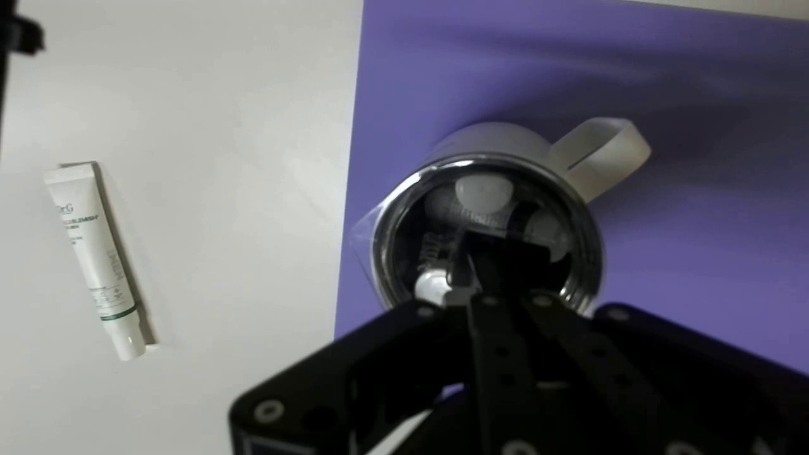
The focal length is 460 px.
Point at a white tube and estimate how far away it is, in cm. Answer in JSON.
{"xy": [95, 259], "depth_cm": 31.8}
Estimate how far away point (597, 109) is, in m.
0.24
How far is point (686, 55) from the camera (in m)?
0.22
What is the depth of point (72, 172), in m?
0.31
